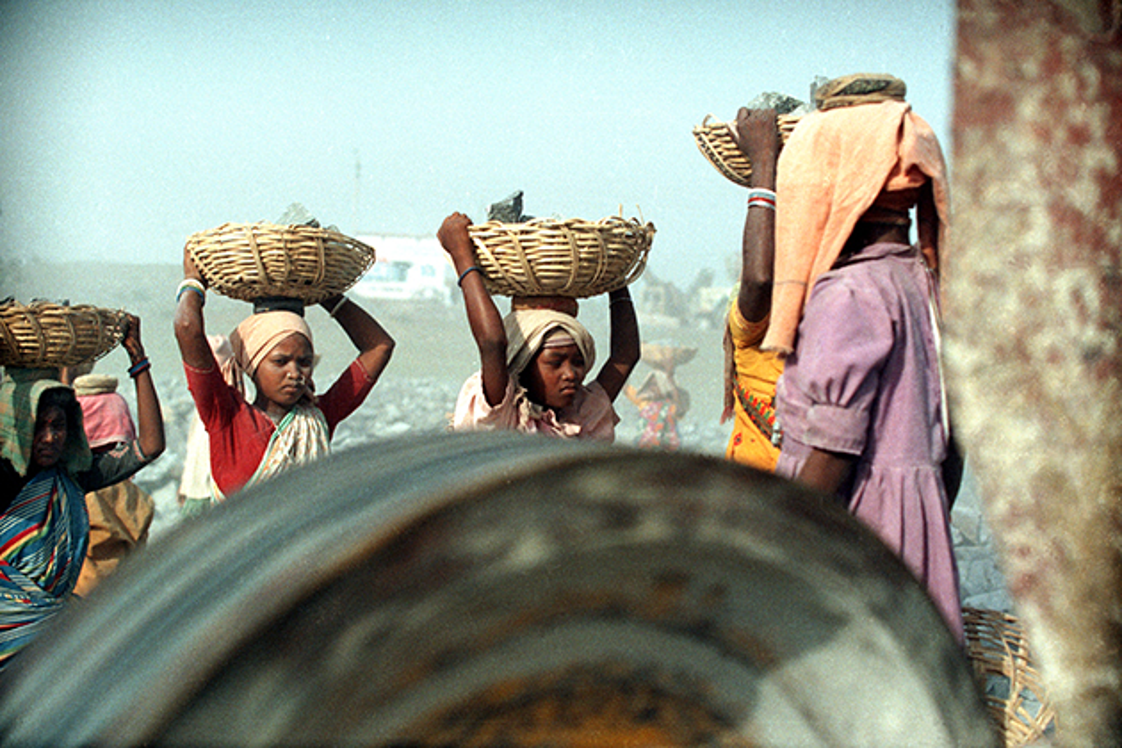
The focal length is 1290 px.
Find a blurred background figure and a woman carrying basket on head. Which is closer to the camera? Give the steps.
Blurred background figure: at (116, 499), depth ≈ 469.1 cm
Woman carrying basket on head: at (275, 382), depth ≈ 325.5 cm
Compare the depths: 325.5 < 469.1
Answer: woman carrying basket on head
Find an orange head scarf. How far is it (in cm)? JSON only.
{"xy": [845, 193], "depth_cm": 250.8}
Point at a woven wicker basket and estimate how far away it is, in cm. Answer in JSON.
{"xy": [278, 260], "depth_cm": 304.3}
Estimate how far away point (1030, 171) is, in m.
1.455
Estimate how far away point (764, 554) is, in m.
1.364
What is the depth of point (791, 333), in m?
2.541
